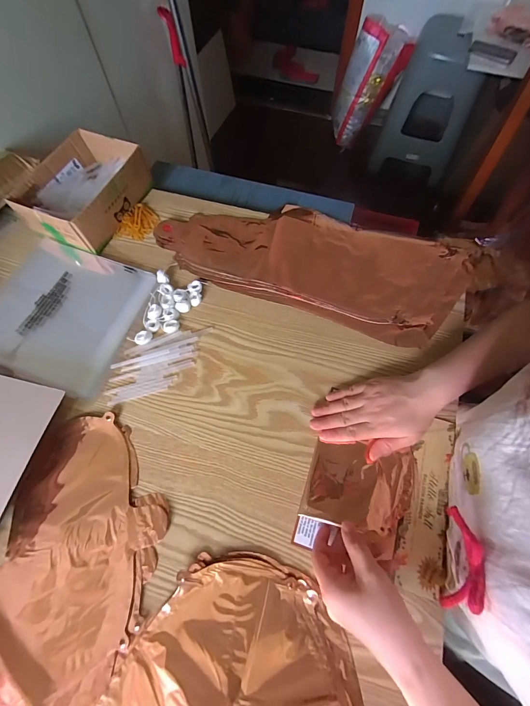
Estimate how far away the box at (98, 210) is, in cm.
52.7
